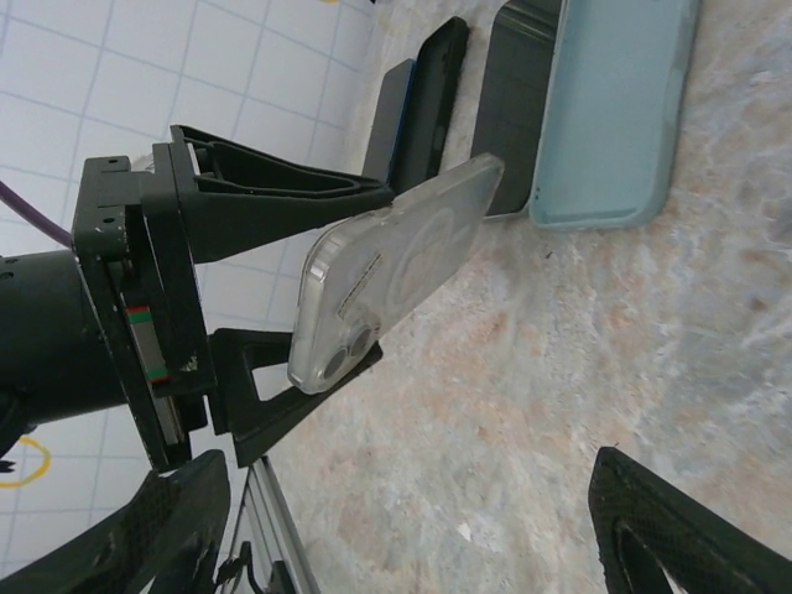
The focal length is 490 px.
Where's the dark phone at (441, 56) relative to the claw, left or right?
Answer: Right
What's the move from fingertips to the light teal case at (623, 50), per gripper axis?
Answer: Right: 10.4 cm, up: 7.9 cm, forward: 19.4 cm
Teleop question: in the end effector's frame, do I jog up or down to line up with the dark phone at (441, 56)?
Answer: Up
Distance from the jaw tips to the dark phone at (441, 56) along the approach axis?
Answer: 37.7 cm
